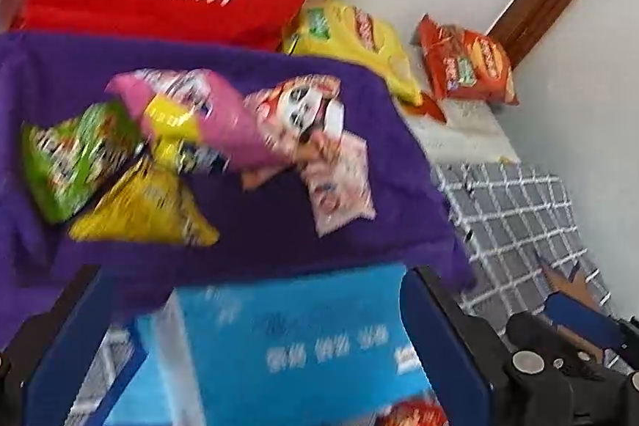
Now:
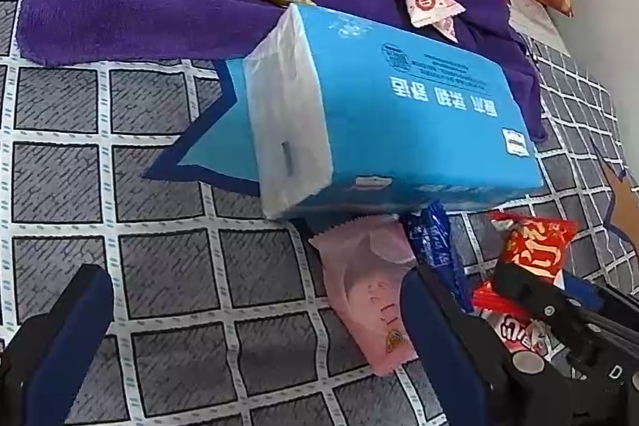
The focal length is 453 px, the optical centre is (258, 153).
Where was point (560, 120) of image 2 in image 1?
[497, 249]
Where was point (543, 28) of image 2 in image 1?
[484, 136]
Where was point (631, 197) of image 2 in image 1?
[585, 291]
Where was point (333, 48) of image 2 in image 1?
[209, 344]
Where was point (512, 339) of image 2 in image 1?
out of view
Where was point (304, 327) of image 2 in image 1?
out of view
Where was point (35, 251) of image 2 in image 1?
out of view
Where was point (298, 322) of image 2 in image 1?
out of view
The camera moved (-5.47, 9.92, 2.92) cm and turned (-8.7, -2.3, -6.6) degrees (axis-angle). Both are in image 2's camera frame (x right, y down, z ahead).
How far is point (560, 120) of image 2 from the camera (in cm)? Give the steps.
Same point in image 1: (497, 249)
Lens distortion: too large to triangulate
Depth by eye ≈ 38.8 cm
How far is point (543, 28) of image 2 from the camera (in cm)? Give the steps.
Same point in image 1: (484, 136)
Lens distortion: too large to triangulate
Depth by eye ≈ 51.3 cm
